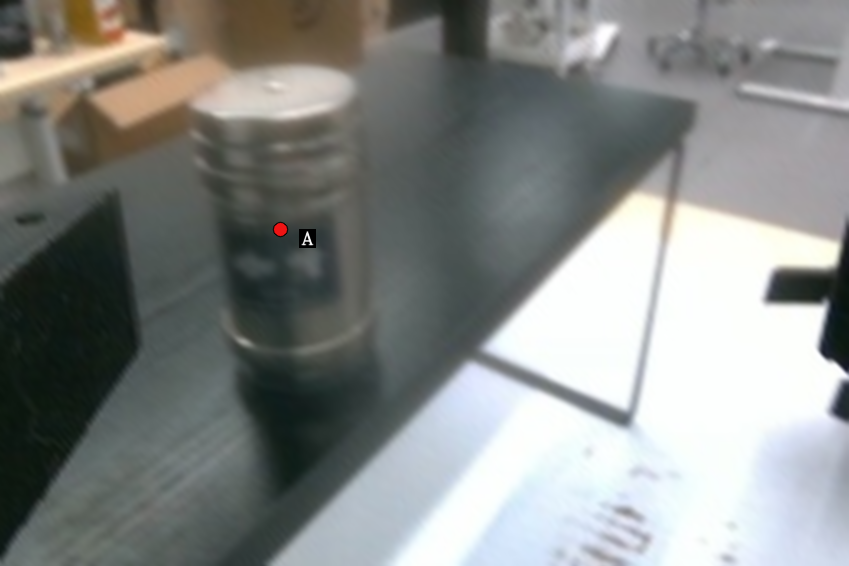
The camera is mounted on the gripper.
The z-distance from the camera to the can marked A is 17 cm.
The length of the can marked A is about 8 cm.
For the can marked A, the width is 3 cm.
